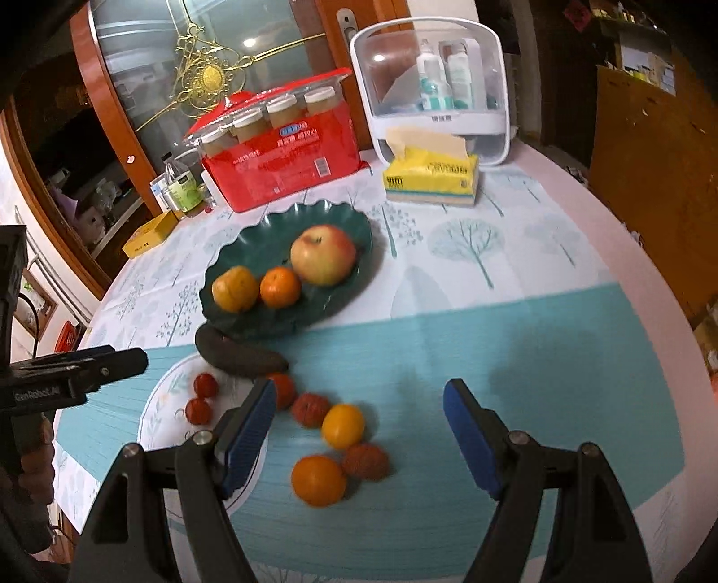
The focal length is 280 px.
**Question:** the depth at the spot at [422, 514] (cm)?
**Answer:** roughly 14.9 cm

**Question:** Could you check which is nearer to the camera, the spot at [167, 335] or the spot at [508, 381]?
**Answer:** the spot at [508, 381]

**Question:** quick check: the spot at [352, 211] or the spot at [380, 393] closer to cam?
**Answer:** the spot at [380, 393]

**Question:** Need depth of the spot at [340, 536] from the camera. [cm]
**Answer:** roughly 14.9 cm

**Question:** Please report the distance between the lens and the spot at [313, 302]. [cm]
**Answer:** roughly 28.9 cm

